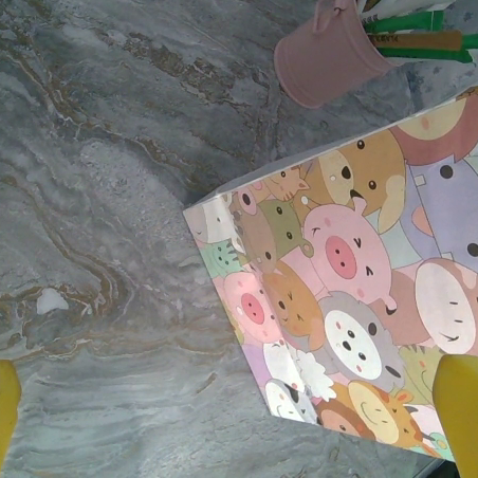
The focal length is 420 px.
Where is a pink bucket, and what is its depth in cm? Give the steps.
Location: (329, 57)
Edges: (313, 18), (345, 92)
Apparent size = sqrt((345 - 313)^2 + (92 - 18)^2) = 81 px
True size: about 8.6 cm
Depth = focal length * true size / apparent size = 420 * 8.6 / 81 = 44.6 cm
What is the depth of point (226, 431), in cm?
35.7
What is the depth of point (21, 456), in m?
0.27
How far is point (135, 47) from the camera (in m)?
0.38
